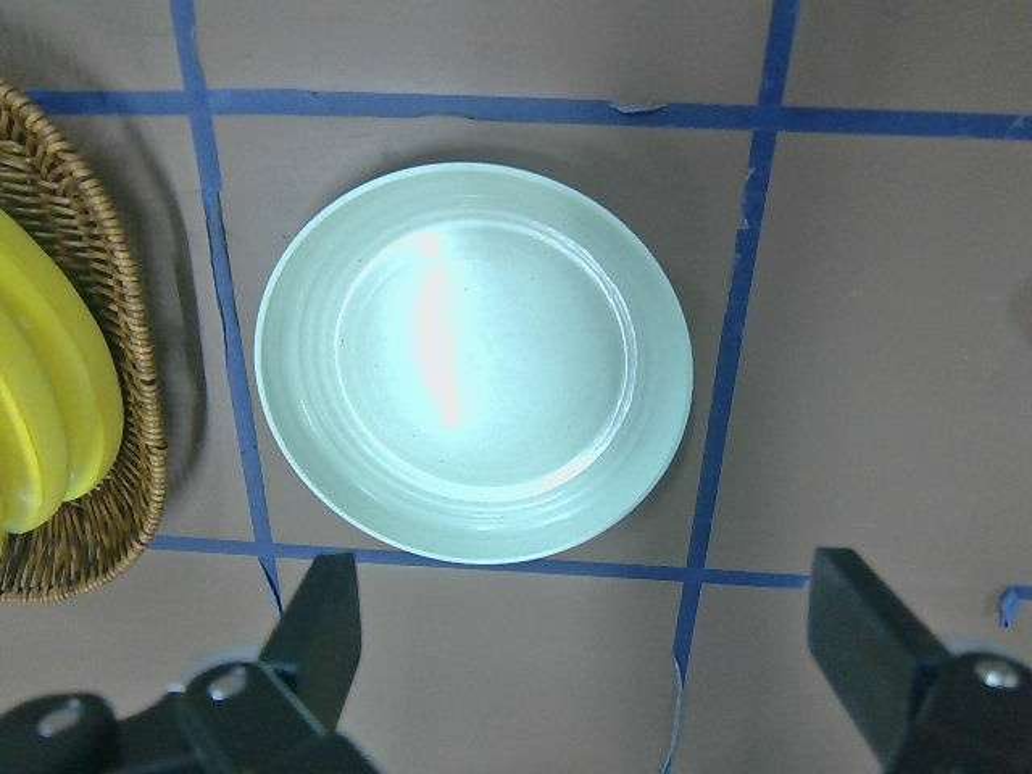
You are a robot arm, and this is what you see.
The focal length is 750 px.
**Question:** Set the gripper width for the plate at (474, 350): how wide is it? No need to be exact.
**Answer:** 195 millimetres.

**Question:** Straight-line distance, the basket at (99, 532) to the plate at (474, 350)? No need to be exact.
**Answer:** 225 millimetres.

